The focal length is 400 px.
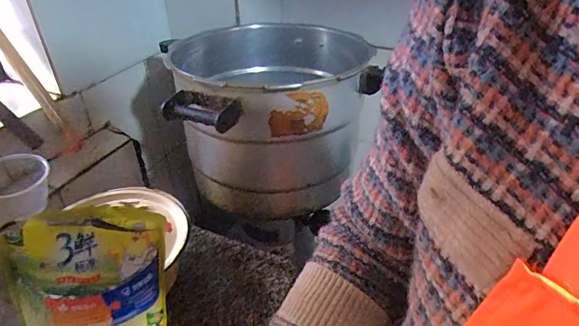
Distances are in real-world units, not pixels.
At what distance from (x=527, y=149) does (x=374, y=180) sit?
14.2 cm

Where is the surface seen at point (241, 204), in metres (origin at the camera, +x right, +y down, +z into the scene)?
(-0.092, 0.079, 0.764)

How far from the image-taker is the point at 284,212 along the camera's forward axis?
0.751 meters

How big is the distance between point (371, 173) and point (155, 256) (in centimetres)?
33.6

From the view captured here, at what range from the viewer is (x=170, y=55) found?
2.653 ft

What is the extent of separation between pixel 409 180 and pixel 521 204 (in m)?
0.106

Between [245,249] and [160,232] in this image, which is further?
[245,249]

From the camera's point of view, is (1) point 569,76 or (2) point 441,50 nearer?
(1) point 569,76

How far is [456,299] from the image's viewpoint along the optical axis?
0.656 ft

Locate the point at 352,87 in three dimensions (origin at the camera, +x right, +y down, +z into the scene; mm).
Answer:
(109, -130, 687)

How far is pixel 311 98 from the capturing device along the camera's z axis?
2.088ft

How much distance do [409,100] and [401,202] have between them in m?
0.076

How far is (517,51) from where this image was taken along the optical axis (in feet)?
0.573

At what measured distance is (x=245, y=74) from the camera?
0.928 meters

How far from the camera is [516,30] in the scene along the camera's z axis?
0.572ft

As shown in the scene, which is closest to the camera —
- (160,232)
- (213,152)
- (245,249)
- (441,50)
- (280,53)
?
(441,50)

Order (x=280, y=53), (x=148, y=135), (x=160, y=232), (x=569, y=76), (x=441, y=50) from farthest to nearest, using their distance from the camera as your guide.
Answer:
(x=148, y=135) > (x=280, y=53) > (x=160, y=232) > (x=441, y=50) > (x=569, y=76)

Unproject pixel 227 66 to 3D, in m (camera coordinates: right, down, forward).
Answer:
(-0.140, -0.219, 0.895)

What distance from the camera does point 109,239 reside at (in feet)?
1.638

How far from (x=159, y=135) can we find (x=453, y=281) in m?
0.962

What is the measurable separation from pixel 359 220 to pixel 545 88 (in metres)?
0.179

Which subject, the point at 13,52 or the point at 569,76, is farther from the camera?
the point at 13,52

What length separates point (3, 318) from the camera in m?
0.549
